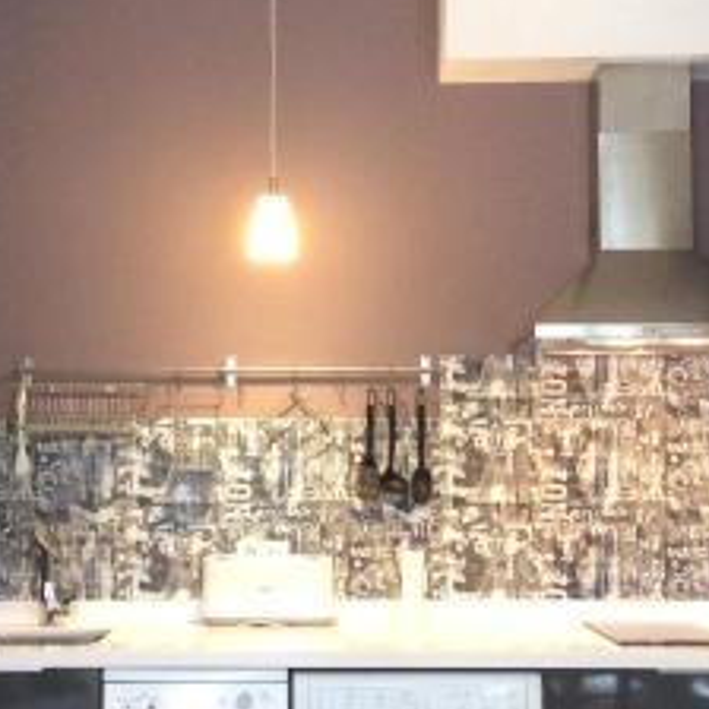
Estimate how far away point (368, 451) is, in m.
3.53
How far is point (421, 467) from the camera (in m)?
3.54
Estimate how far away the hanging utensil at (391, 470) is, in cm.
353.5
